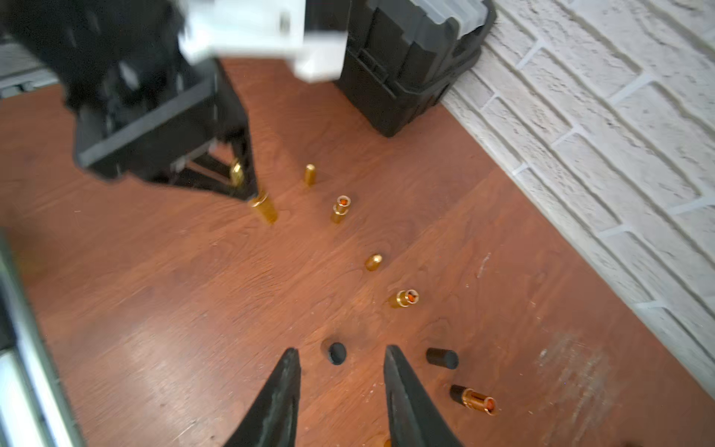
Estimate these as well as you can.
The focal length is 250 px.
[request] Please say distance from gripper finger tip until the gold tube @ <309, 179>.
[A] 1.826 metres [B] 0.324 metres [C] 0.577 metres [D] 1.027 metres
[reply] [B]
[request] What lateral and vertical jog brings the TCP onto the line toward the toolbox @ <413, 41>?
[A] 0.083 metres to the right / 0.137 metres up [B] 0.083 metres to the left / 0.137 metres up [C] 0.083 metres to the left / 0.137 metres down [D] 0.083 metres to the right / 0.137 metres down
[reply] [A]
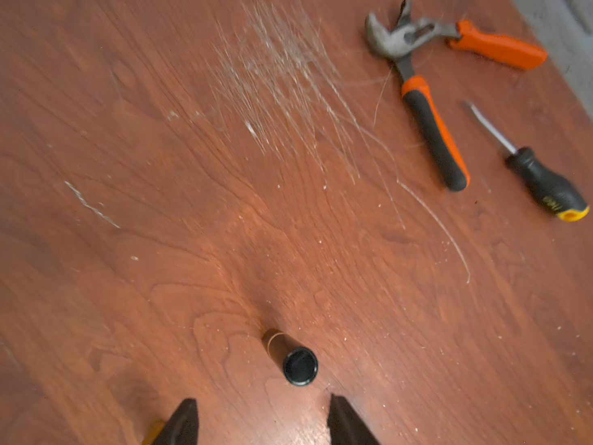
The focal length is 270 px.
[request] Please say distance from gripper finger tip until the screwdriver.
[A] 0.694 metres [B] 0.364 metres
[reply] [B]
